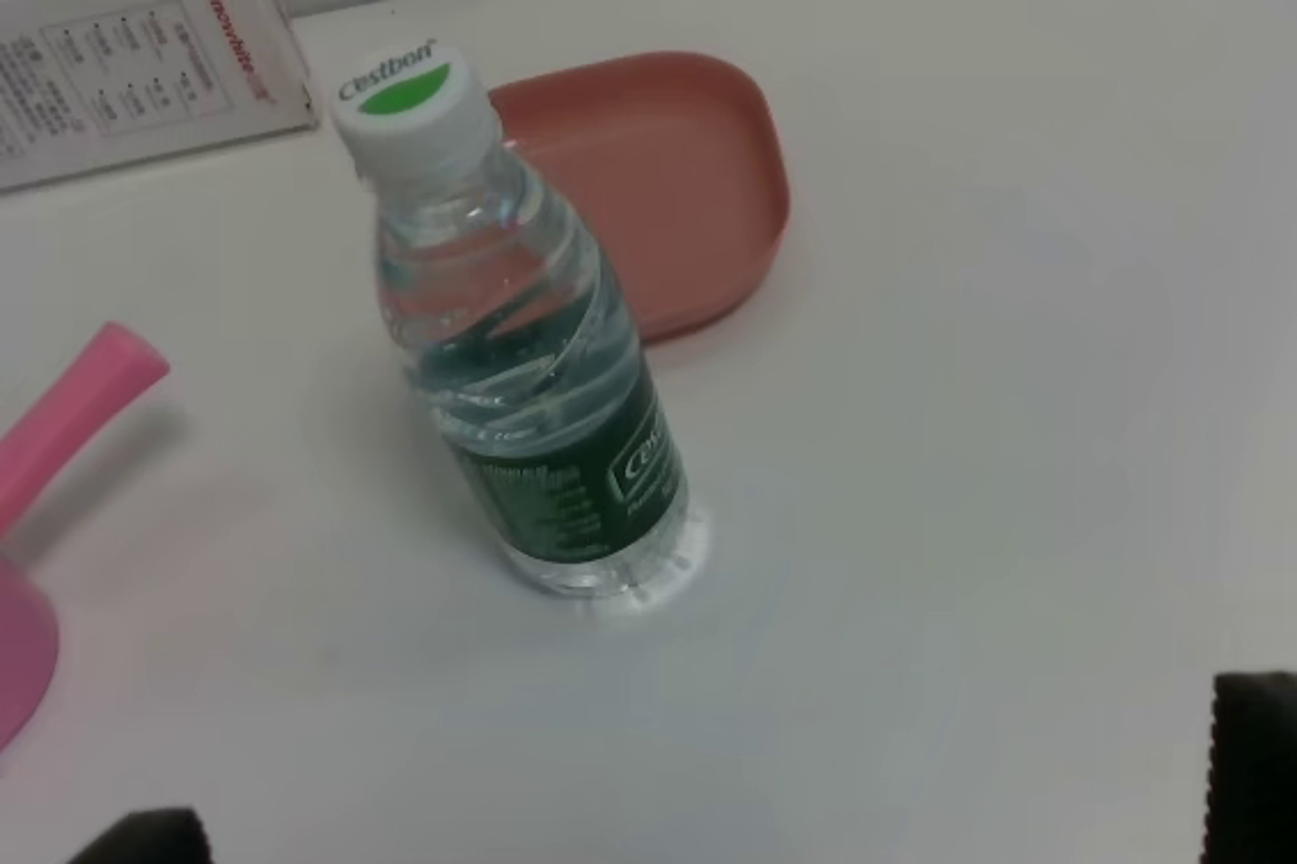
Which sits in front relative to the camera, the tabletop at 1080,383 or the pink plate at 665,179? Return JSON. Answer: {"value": "tabletop"}
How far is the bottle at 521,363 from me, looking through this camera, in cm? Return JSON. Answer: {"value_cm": 30.2}
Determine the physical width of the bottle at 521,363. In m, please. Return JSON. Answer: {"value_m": 0.052}
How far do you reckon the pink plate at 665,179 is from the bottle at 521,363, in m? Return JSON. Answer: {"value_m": 0.199}
